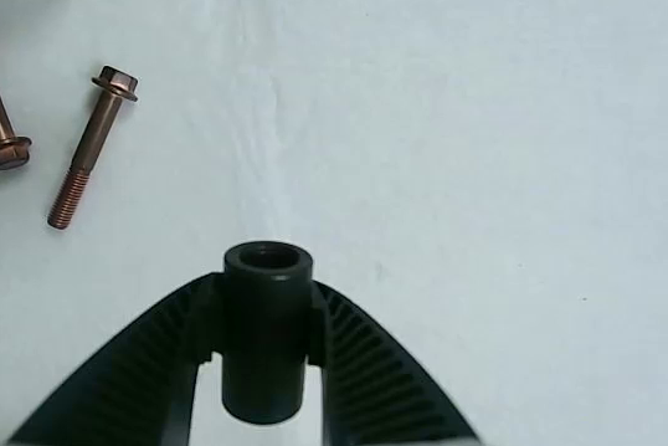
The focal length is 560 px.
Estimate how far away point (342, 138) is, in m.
0.26
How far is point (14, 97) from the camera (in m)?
0.24
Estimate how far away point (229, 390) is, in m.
0.14
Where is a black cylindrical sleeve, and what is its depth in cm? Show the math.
Location: (267, 288)
Edges: (266, 242), (266, 423)
Size in the image = 423 - 242 = 181 px
Physical size ≈ 4.3 cm
Depth = focal length · physical size / size in the image = 560 · 4.3 / 181 = 13.3 cm
